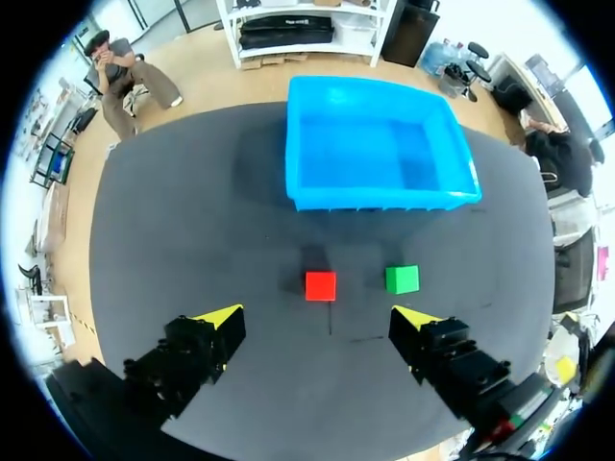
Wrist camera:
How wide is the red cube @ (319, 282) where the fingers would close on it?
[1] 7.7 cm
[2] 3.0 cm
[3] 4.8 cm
2
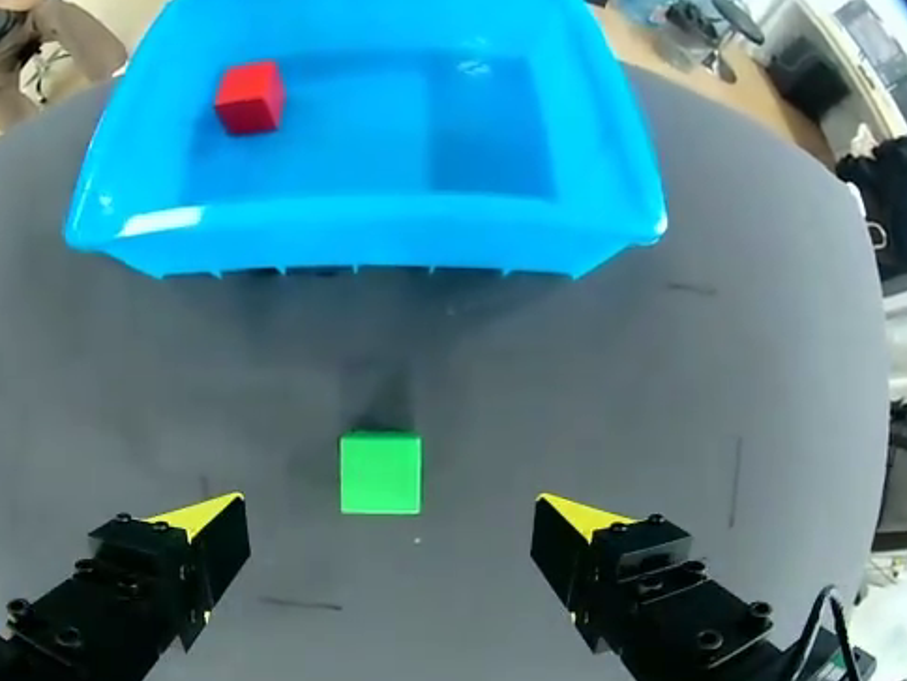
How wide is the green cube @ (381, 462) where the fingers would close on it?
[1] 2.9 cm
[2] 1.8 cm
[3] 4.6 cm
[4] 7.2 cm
1
